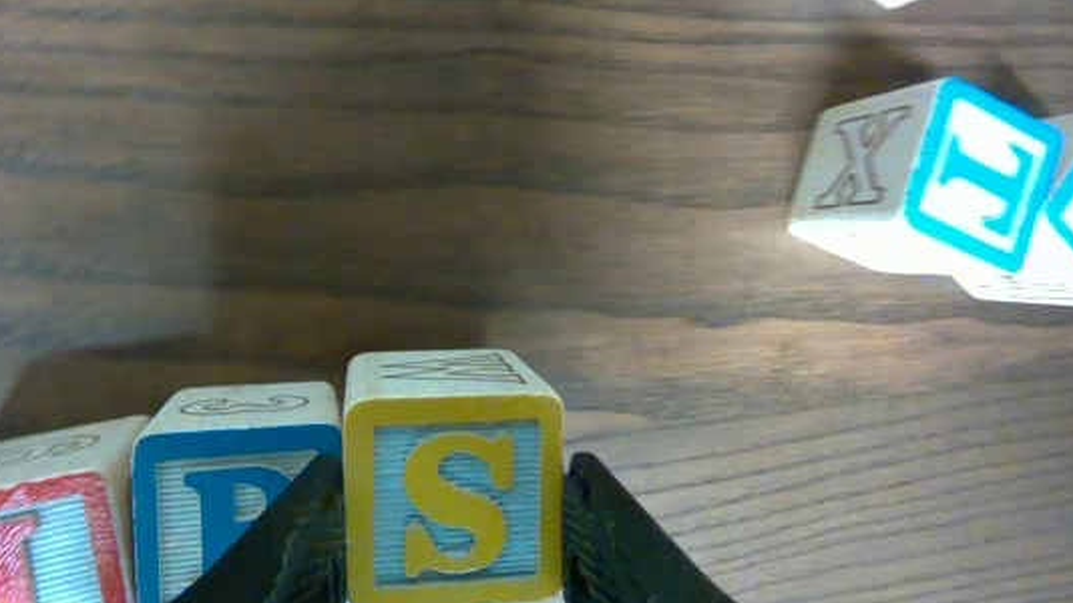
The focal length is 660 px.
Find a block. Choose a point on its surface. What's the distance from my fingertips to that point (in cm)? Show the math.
Where the fingertips would meet: pixel (436, 493), depth ≈ 9.5 cm
Block: pixel (453, 413), depth ≈ 8.6 cm
Ahead = object depth - fingertip depth = 8.6 - 9.5 = -0.9 cm
Right of the fingertips ≈ 0.2 cm
Down from the fingertips ≈ -1.4 cm
Total distance = sqrt(ahead^2 + right^2 + down^2) = sqrt((-0.9)^2 + 0.2^2 + (-1.4)^2) = 1.7 cm
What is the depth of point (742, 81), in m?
0.144
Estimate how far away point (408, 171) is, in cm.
12.9
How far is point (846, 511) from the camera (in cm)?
15.2
